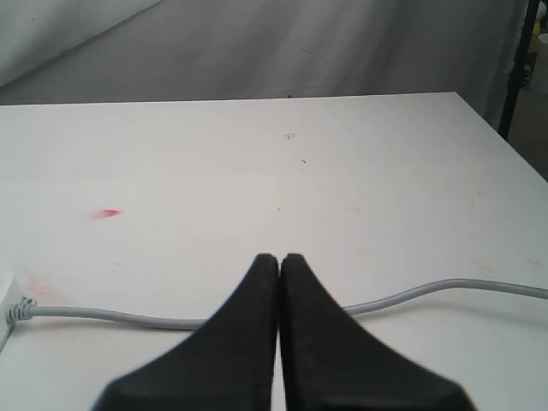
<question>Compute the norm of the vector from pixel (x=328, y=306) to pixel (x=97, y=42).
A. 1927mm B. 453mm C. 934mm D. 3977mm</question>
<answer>C</answer>
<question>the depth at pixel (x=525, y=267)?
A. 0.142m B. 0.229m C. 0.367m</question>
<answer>C</answer>
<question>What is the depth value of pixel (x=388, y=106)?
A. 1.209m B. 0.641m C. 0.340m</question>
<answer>B</answer>
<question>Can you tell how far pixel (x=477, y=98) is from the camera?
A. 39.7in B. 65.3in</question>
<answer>A</answer>
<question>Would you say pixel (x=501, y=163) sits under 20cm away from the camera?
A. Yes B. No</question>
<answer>B</answer>
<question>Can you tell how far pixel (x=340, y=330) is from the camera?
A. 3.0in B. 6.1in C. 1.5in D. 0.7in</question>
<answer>A</answer>
